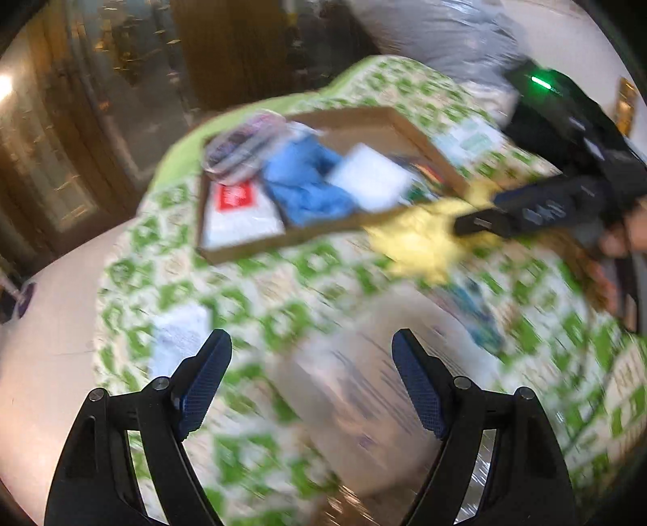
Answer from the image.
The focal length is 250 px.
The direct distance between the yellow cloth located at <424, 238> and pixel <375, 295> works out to 0.07 m.
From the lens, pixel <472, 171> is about 0.28 m away.
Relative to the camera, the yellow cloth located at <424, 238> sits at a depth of 0.20 m.
